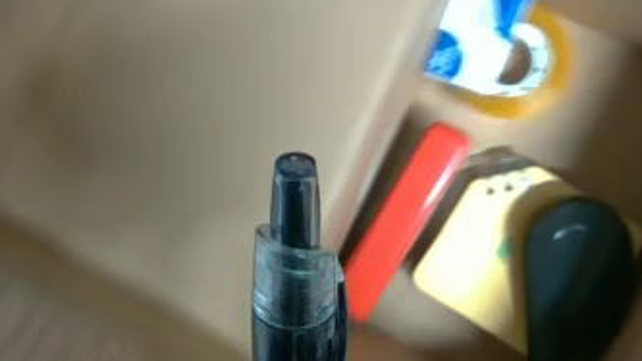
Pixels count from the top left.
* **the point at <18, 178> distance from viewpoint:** 10.0 in
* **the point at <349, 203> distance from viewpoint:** 10.7 in
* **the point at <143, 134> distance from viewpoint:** 9.6 in
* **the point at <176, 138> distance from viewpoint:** 9.6 in
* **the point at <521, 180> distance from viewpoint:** 12.0 in
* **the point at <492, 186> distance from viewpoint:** 12.1 in
